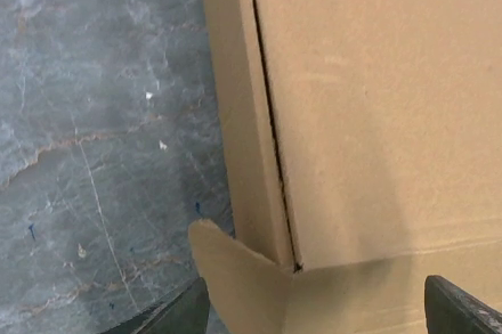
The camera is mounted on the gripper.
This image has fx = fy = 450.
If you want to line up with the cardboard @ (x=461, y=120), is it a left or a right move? Right.
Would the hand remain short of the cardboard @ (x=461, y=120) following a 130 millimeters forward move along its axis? No.
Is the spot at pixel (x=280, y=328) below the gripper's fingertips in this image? Yes.
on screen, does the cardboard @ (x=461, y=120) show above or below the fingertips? Above.
